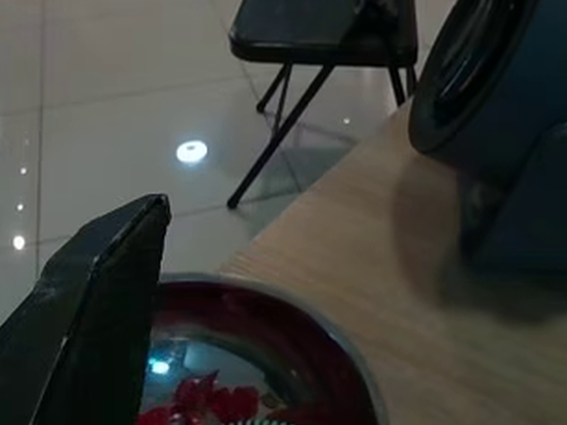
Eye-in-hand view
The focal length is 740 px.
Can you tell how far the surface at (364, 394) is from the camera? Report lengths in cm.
around 29 centimeters

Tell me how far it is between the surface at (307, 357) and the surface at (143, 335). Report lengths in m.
around 0.22 meters

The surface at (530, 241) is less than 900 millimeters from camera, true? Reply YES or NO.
YES

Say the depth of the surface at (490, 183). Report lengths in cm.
around 39 centimeters

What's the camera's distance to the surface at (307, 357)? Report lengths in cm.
around 31 centimeters

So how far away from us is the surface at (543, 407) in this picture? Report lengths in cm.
around 36 centimeters

